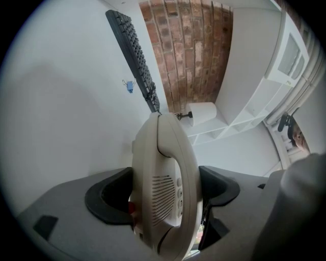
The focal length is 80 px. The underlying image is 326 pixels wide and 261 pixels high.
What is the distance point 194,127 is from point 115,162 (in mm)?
538

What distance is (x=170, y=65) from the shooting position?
384 millimetres

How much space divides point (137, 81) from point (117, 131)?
198 millimetres

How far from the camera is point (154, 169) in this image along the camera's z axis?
9.0 cm

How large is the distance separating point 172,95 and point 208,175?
605mm

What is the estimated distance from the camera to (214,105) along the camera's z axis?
43.7cm

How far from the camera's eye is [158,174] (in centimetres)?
9.4

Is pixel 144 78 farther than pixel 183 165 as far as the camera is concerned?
Yes

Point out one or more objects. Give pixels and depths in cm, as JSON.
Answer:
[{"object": "handset", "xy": [174, 138], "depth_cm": 9.7}]

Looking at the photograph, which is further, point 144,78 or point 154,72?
point 154,72

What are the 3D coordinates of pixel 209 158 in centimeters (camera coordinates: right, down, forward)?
(56.6, 35.4, 86.4)

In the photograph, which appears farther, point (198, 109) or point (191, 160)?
point (198, 109)

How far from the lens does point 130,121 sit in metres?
0.168

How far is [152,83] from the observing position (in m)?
0.324

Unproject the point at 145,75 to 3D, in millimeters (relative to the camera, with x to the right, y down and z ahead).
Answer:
(-71, -201, 247)

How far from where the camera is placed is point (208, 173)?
0.253 feet

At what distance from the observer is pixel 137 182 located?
89mm

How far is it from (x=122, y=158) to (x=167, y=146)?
86 millimetres
